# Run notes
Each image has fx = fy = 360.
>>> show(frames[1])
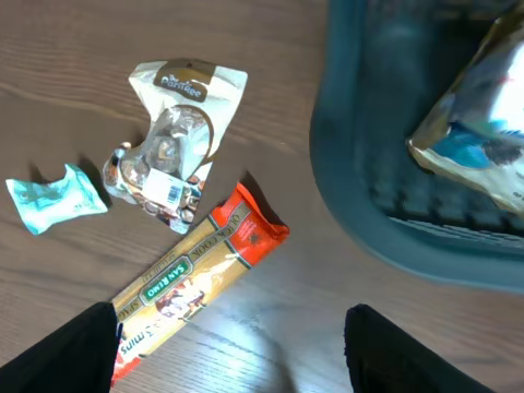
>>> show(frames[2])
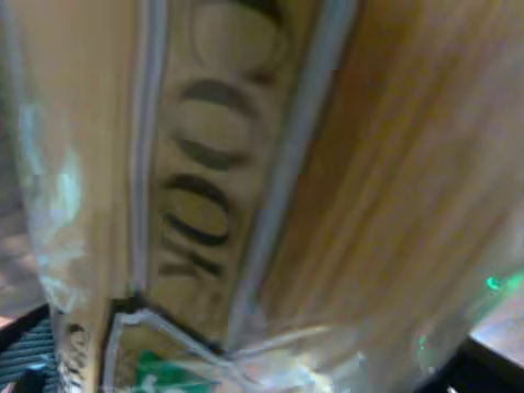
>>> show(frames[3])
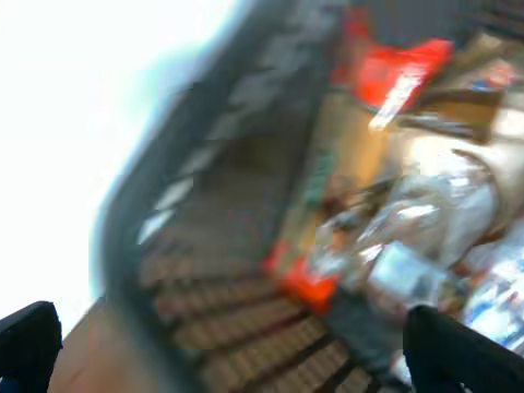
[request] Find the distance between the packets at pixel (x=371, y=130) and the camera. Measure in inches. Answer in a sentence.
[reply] The packets at pixel (x=371, y=130) sit about 12.8 inches away.
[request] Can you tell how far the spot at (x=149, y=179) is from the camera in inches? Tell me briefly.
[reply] 12.2 inches from the camera.
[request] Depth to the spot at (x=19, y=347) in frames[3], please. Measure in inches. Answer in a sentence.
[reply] Its depth is about 2.9 inches.
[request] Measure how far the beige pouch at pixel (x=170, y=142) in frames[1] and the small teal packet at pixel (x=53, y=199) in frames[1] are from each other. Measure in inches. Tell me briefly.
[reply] Somewhere around 7.0 inches.
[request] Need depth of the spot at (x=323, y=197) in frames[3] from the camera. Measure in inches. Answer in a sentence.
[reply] Its depth is about 14.4 inches.
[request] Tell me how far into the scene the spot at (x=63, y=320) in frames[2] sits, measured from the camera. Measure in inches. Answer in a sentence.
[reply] The spot at (x=63, y=320) in frames[2] sits about 2.9 inches away.
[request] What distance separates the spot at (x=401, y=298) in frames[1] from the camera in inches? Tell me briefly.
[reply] 17.3 inches.
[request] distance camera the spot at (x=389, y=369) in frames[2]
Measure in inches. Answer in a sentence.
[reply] The depth is 2.9 inches.
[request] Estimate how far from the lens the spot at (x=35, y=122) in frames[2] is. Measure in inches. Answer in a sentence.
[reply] I'd say 2.4 inches.
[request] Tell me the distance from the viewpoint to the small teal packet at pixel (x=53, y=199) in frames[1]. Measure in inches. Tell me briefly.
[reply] Around 17.8 inches.
